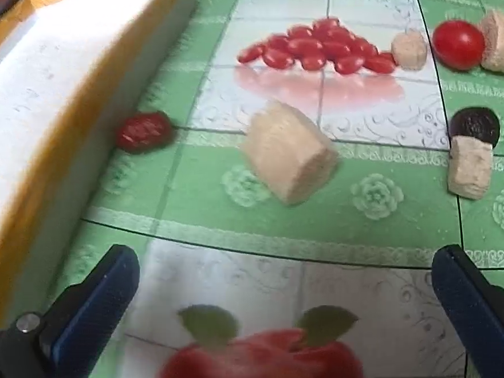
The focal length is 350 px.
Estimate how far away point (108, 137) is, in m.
0.16
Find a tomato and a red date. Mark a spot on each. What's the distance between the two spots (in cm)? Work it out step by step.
Tomato: at (459, 44), depth ≈ 17.5 cm
Red date: at (144, 130), depth ≈ 16.0 cm
Offset across the image ≈ 17.3 cm
Depth offset = 17.5 − 16.0 = 1.5 cm
Straight-line distance = √(offset across the image² + depth offset²) = √(17.3² + 1.5²) = 17.4 cm
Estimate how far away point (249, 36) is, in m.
0.22
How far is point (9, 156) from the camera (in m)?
0.17
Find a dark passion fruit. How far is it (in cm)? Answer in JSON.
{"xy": [475, 123], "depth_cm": 14.7}
